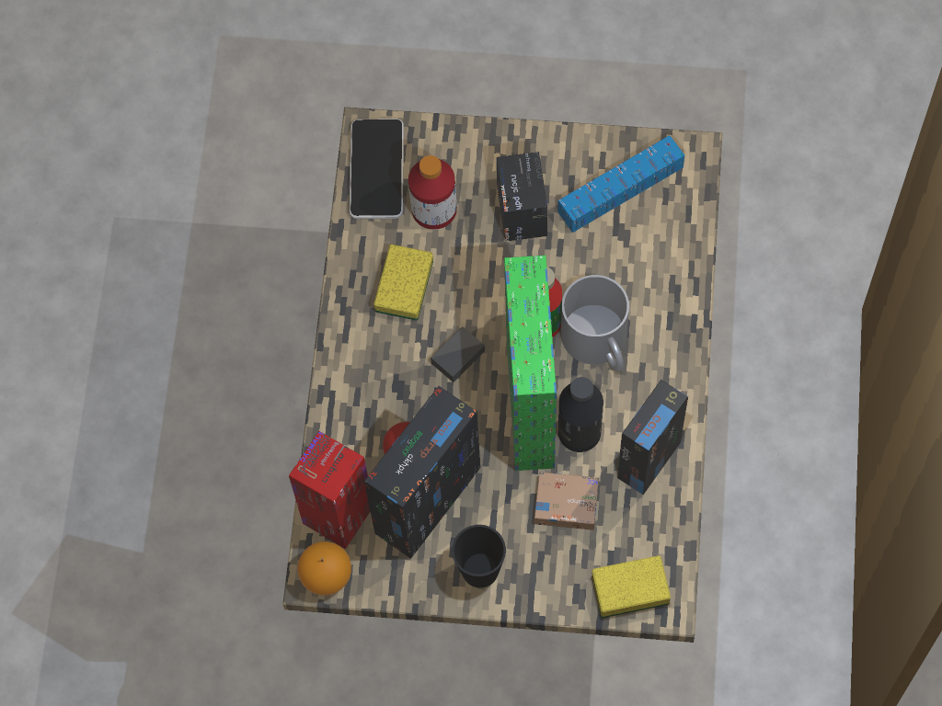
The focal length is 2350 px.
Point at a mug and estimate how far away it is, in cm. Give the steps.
Position in the image: (595, 321)
Opposite edges: (589, 363), (598, 275)
Size in pixels = √((598 - 589)² + (363 - 275)²) = 88 px
True size ≈ 12.3 cm
Depth = focal length · true size / size in pixels = 2350 · 12.3 / 88 = 328.5 cm
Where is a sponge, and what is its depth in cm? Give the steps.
Position in the image: (630, 586)
Opposite edges: (596, 593), (666, 579)
Size in pixels = √((666 - 596)² + (593 - 579)²) = 71 px
True size ≈ 9.5 cm
Depth = focal length · true size / size in pixels = 2350 · 9.5 / 71 = 314.4 cm
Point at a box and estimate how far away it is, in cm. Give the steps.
Position in the image: (522, 196)
Opposite edges: (516, 155), (528, 238)
Size in pixels = √((528 - 516)² + (238 - 155)²) = 84 px
True size ≈ 12.2 cm
Depth = focal length · true size / size in pixels = 2350 · 12.2 / 84 = 341.3 cm
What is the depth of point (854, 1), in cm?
416.3
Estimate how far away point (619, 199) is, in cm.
331.7
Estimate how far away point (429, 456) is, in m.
2.97
